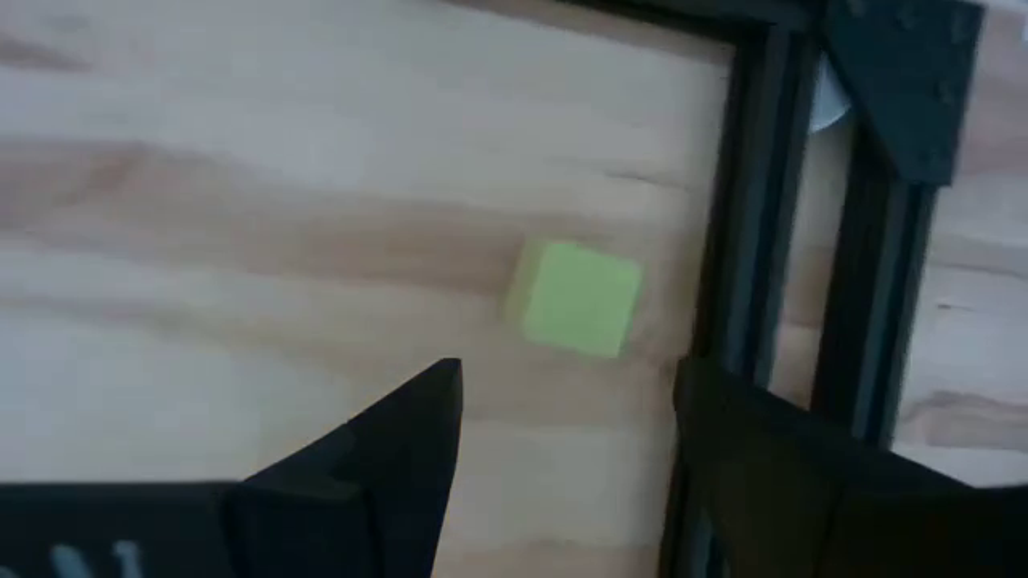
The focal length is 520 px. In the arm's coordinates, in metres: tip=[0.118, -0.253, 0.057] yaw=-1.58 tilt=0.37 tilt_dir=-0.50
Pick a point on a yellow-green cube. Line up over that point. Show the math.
Yellow-green cube: at (574, 297)
Spot straight below the gripper: (518, 342)
Gap right in the picture ≈ 0.011 m
Gap up in the picture ≈ 0.016 m
Picture right, in the arm's axes = (cos(yaw), sin(yaw)) = (cos(-1.58), sin(-1.58)) = (-0.009, -1.000)
Picture up, in the arm's axes = (-sin(yaw), cos(yaw)) = (1.000, -0.009)
Move = gap right × picture right + gap up × picture up = 0.011 × (-0.009, -1.000) + 0.016 × (1.000, -0.009) = (0.016, -0.011) m
Target = tip + move = (0.118, -0.253) + (0.016, -0.011) = (0.134, -0.264) m
Distance to move = √(0.016² + (-0.011)²) = 0.019 m
Already lined up (within 0.02 m)? 0.019 < 0.02, so yes
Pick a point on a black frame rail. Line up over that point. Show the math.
Black frame rail: at (752, 241)
Spot straight below the gripper: (518, 342)
Gap right in the picture ≈ 0.073 m
Gap up in the picture ≈ 0.034 m
Picture right, in the arm's axes = (cos(yaw), sin(yaw)) = (cos(-1.58), sin(-1.58)) = (-0.009, -1.000)
Picture up, in the arm's axes = (-sin(yaw), cos(yaw)) = (1.000, -0.009)
Move = gap right × picture right + gap up × picture up = 0.073 × (-0.009, -1.000) + 0.034 × (1.000, -0.009) = (0.033, -0.073) m
Target = tip + move = (0.118, -0.253) + (0.033, -0.073) = (0.151, -0.326) m
Distance to move = √(0.033² + (-0.073)²) = 0.080 m
Already lined up (within 0.02 m)? 0.080 ≥ 0.02, so no
